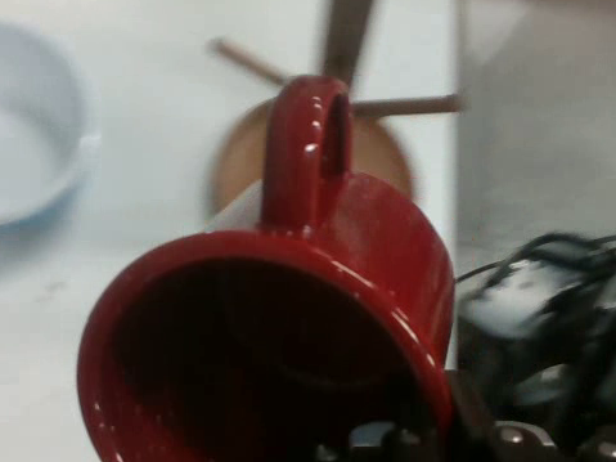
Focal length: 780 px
**Question:** Which lies at the greater depth: the point at x=607, y=72 or the point at x=533, y=269?
**Answer:** the point at x=607, y=72

**Question:** am i right that the point at x=310, y=10 is further from camera than the point at x=507, y=137
Return a boolean.
**Answer:** false

**Question:** camera to the point at x=543, y=84 distance pls
[millimeters]
**Answer:** 1323 mm

**Question:** depth of the point at x=431, y=147
[millimeters]
**Answer:** 614 mm

